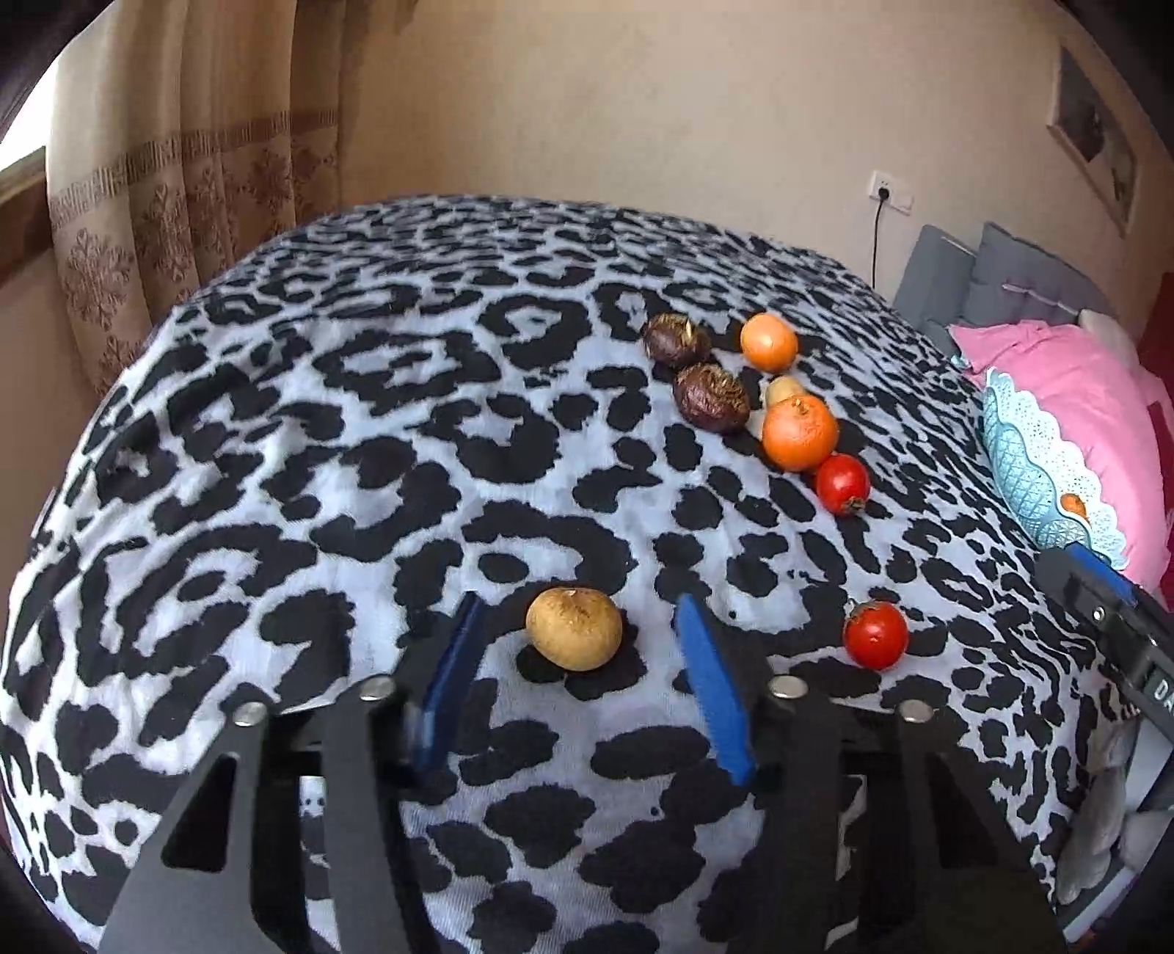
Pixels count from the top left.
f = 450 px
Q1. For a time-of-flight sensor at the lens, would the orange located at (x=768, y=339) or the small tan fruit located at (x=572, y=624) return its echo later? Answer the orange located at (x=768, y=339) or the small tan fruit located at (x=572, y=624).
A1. The orange

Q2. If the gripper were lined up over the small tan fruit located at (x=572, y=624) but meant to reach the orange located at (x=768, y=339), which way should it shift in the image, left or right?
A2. Right

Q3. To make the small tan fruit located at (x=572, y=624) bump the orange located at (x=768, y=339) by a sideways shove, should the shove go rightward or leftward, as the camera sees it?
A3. Rightward

